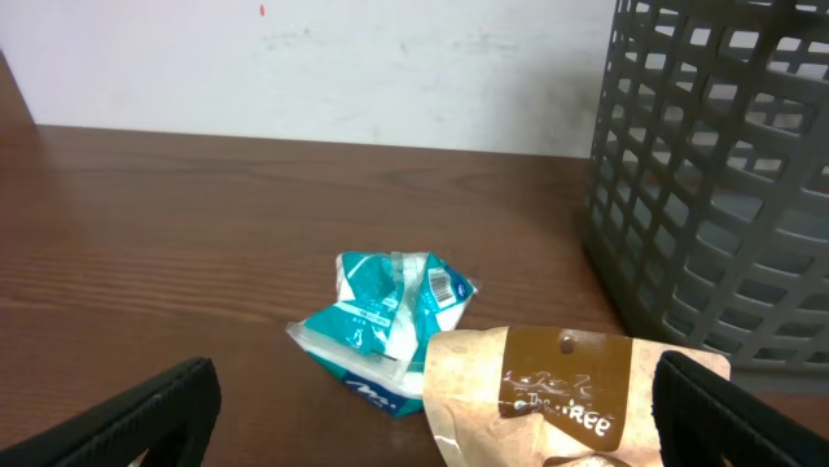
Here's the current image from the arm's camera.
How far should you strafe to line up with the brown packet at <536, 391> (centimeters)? 6.6 centimetres right.
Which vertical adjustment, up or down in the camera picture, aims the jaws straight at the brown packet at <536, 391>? Down.
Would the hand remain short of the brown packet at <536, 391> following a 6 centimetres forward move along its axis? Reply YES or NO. YES.
